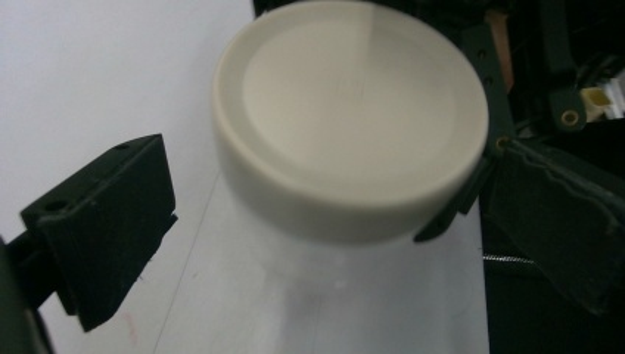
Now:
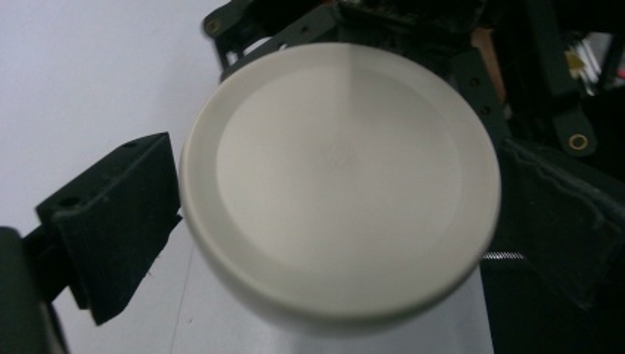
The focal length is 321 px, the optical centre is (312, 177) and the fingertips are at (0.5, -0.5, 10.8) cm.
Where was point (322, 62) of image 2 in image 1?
[347, 16]
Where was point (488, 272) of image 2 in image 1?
[492, 272]
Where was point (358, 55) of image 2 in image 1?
[380, 12]
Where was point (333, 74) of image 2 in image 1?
[356, 26]
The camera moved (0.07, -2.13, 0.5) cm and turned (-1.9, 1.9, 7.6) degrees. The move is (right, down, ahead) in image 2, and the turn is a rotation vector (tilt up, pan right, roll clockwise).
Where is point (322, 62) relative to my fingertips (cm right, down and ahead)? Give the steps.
In image 1: (347, 16)
Lens distortion: small
With the camera's turn undone = (347, 16) rotated by (1.9, -1.9, -7.6) degrees = (314, 0)
Parallax in y = 0 - 62 = -62 px
Pixels from centre = 0 - 177 = -177 px
Depth = (focal length * move down - pixels from centre * move ahead) / parallax = (321 * (-2.13) - (-177) * 0.5) / (-62) = (-683.73 - (-88.5)) / (-62) = -595.23 / (-62) = 9.6 cm
Right of the camera = (x - centre x) * depth / focal length = (322 - 312) * 9.6 / 321 = 0.3 cm
Down from the camera = (y - centre y) * depth / focal length = (62 - 177) * 9.6 / 321 = -3.4 cm
Offset = (right, down, depth) - fingertips = (0.3, -3.4, 9.6) - (0.5, -0.5, 10.8) = (-0.2, -2.9, -1.2) cm
If I closed now, would that point be between the fingertips? no
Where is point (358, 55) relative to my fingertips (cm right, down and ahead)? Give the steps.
In image 1: (380, 12)
Lens distortion: small
With the camera's turn undone = (380, 12) rotated by (1.9, -1.9, -7.6) degrees = (347, -8)
Parallax in y = -8 - 55 = -63 px
Pixels from centre = -8 - 177 = -185 px
Depth = (focal length * move down - pixels from centre * move ahead) / parallax = (321 * (-2.13) - (-185) * 0.5) / (-63) = (-683.73 - (-92.5)) / (-63) = -591.23 / (-63) = 9.4 cm
Right of the camera = (x - centre x) * depth / focal length = (358 - 312) * 9.4 / 321 = 1.3 cm
Down from the camera = (y - centre y) * depth / focal length = (55 - 177) * 9.4 / 321 = -3.6 cm
Offset = (right, down, depth) - fingertips = (1.3, -3.6, 9.4) - (0.5, -0.5, 10.8) = (0.8, -3.1, -1.4) cm
If I closed now, would that point be between the fingertips? no
